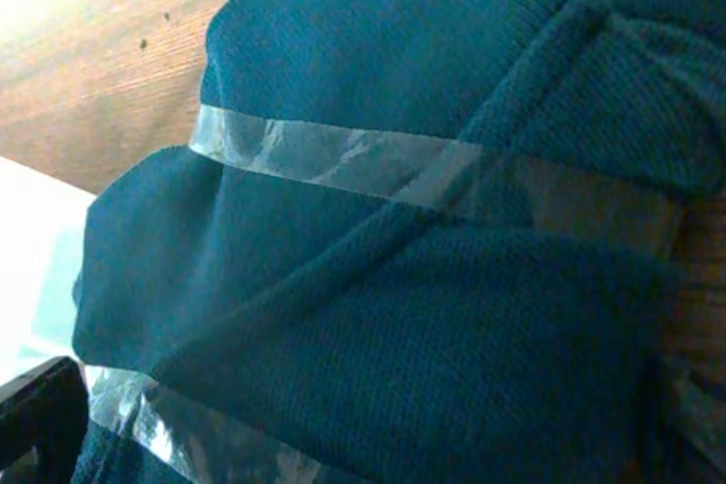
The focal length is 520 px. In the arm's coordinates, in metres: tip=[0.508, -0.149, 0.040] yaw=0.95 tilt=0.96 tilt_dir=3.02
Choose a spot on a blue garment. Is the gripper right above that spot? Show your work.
Blue garment: pixel (425, 340)
Where the gripper would land: (332, 384)
Offset right in the image ≈ 0.024 m
Offset up in the image ≈ 0.006 m
Image right, in the arm's axes = (cos(yaw), sin(yaw)) = (cos(0.95), sin(0.95)) = (0.582, 0.813)
Image up, in the arm's axes = (-sin(yaw), cos(yaw)) = (-0.813, 0.582)
Move = offset right × image right + offset up × image up = 0.024 × (0.582, 0.813) + 0.006 × (-0.813, 0.582) = (0.009, 0.023) m
Goal = tip + move = (0.508, -0.149) + (0.009, 0.023) = (0.517, -0.126) m
Distance to move = √(0.009² + 0.023²) = 0.025 m
Lined up (within 0.02 m)? 0.025 ≥ 0.02, so no
